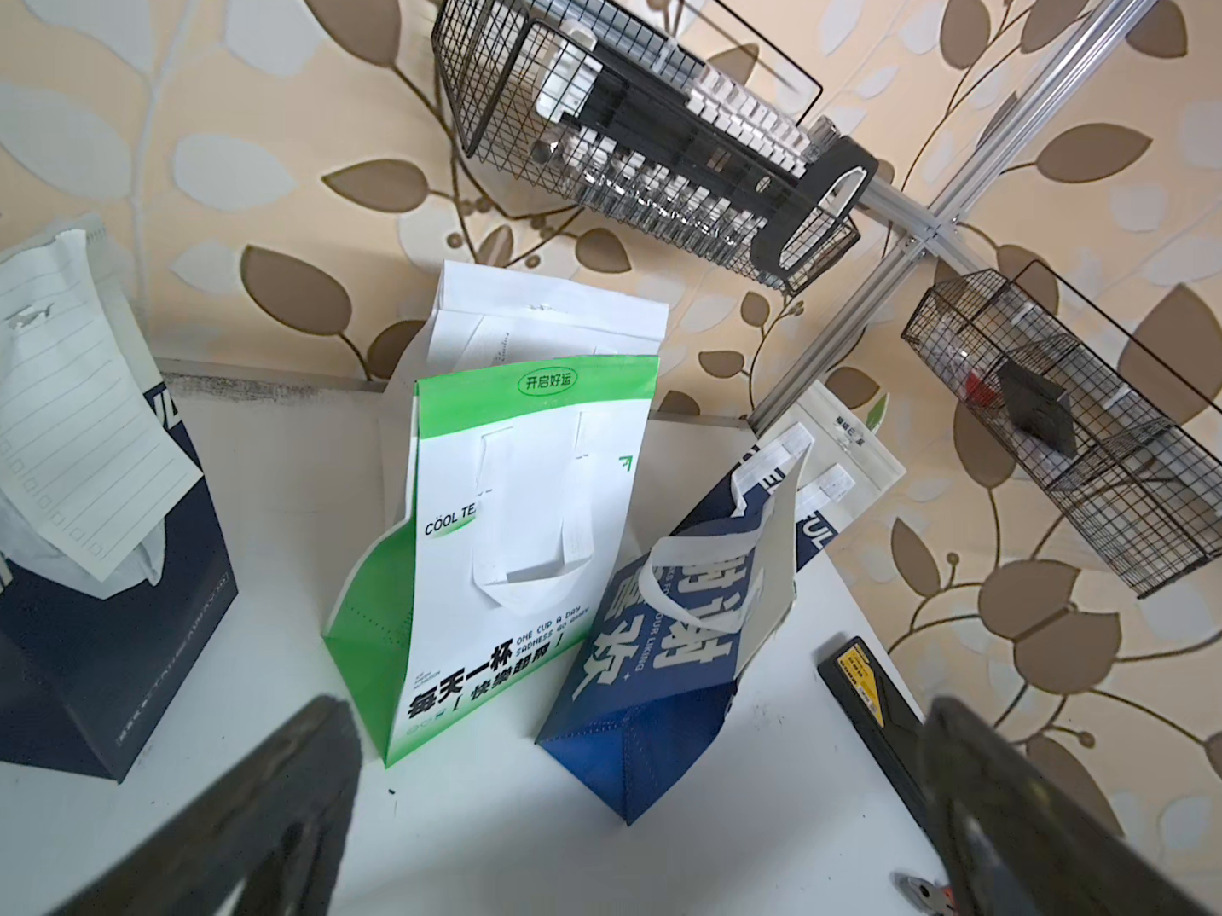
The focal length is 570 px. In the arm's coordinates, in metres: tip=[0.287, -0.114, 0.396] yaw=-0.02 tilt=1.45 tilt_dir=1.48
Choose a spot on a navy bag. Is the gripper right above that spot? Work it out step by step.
Navy bag: pixel (50, 635)
Going straight down, the gripper lands: below the picture
Error right in the picture ≈ -0.161 m
Error up in the picture ≈ 0.104 m
Picture right, in the arm's axes = (cos(yaw), sin(yaw)) = (cos(-0.02), sin(-0.02)) = (1.000, -0.020)
Picture up, in the arm's axes = (-sin(yaw), cos(yaw)) = (0.020, 1.000)
Move = error right × picture right + error up × picture up = -0.161 × (1.000, -0.020) + 0.104 × (0.020, 1.000) = (-0.159, 0.107) m
Target = tip + move = (0.287, -0.114) + (-0.159, 0.107) = (0.128, -0.007) m
Distance to move = √((-0.159)² + 0.107²) = 0.192 m
Lined up (within 0.02 m)? 0.192 ≥ 0.02, so no
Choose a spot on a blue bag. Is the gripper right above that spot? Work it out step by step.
Blue bag: pixel (664, 646)
Going straight down, the gripper lands: below the picture
Error right in the picture ≈ 0.171 m
Error up in the picture ≈ 0.211 m
Picture right, in the arm's axes = (cos(yaw), sin(yaw)) = (cos(-0.02), sin(-0.02)) = (1.000, -0.020)
Picture up, in the arm's axes = (-sin(yaw), cos(yaw)) = (0.020, 1.000)
Move = error right × picture right + error up × picture up = 0.171 × (1.000, -0.020) + 0.211 × (0.020, 1.000) = (0.175, 0.208) m
Target = tip + move = (0.287, -0.114) + (0.175, 0.208) = (0.462, 0.094) m
Distance to move = √(0.175² + 0.208²) = 0.272 m
Lined up (within 0.02 m)? 0.272 ≥ 0.02, so no
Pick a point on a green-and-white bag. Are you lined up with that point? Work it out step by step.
Green-and-white bag: pixel (493, 557)
Going straight down, the gripper lands: below the picture
Error right in the picture ≈ 0.020 m
Error up in the picture ≈ 0.210 m
Picture right, in the arm's axes = (cos(yaw), sin(yaw)) = (cos(-0.02), sin(-0.02)) = (1.000, -0.020)
Picture up, in the arm's axes = (-sin(yaw), cos(yaw)) = (0.020, 1.000)
Move = error right × picture right + error up × picture up = 0.020 × (1.000, -0.020) + 0.210 × (0.020, 1.000) = (0.024, 0.210) m
Target = tip + move = (0.287, -0.114) + (0.024, 0.210) = (0.311, 0.096) m
Distance to move = √(0.024² + 0.210²) = 0.211 m
Lined up (within 0.02 m)? 0.211 ≥ 0.02, so no
